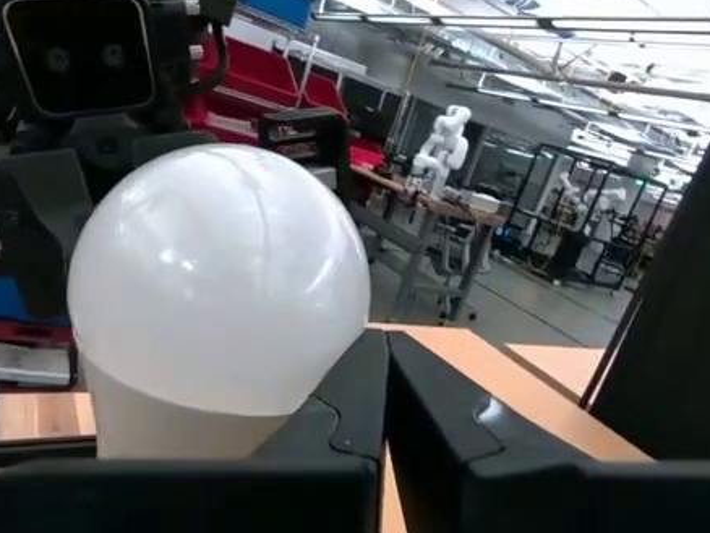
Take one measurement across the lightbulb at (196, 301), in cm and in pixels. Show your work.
Physical size ≈ 5.8 cm
Endpoints: (68, 301), (370, 301)
Size in the image = 370 − 68 = 302 px
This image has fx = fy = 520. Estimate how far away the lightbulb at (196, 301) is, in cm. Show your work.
Distance from the camera = focal length × physical size ÷ size in the image = 520 × 5.8 ÷ 302 = 10.0 cm
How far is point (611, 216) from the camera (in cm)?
567.6
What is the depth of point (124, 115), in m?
0.198
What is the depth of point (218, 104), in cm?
320.4
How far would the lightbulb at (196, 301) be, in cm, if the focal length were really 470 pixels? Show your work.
Distance from the camera = focal length × physical size ÷ size in the image = 470 × 5.8 ÷ 302 = 9.0 cm
